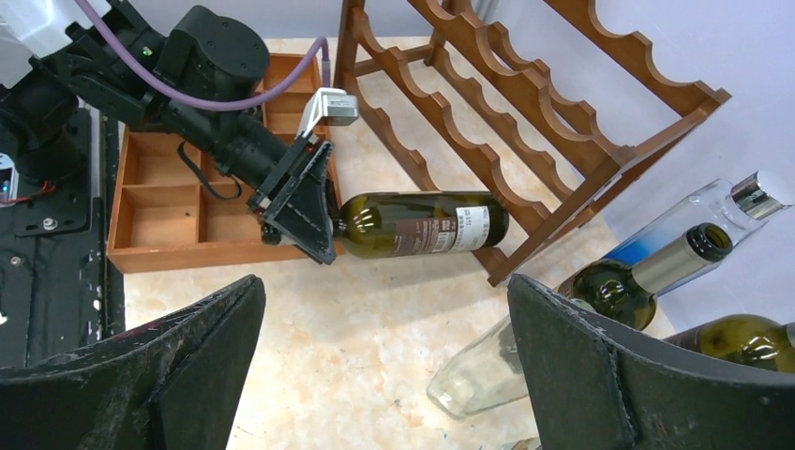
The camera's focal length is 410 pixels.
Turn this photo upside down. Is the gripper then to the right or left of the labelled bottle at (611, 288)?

Right.

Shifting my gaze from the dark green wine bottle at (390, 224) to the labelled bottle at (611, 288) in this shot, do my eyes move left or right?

Right.

